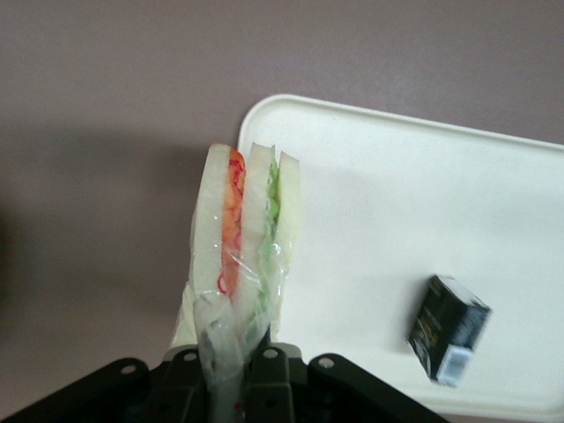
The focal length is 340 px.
From the lens, the small dark packet seen at (451,319) is about 28.2 centimetres away.
Tip to tip, the small dark packet seen at (451,319) measures about 8.2 centimetres.
Going straight from the tray seen at (411,198) to the small dark packet seen at (451,319) covers 10.5 centimetres.
Relative to the camera, the tray seen at (411,198) sits at a depth of 29.3 centimetres.
